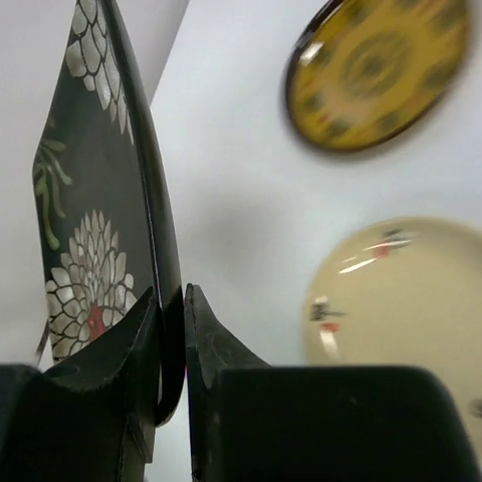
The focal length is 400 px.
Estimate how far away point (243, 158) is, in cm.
40.7
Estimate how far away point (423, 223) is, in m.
0.257
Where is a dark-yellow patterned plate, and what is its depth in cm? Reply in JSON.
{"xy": [378, 70], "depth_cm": 29.8}
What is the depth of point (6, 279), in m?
0.618
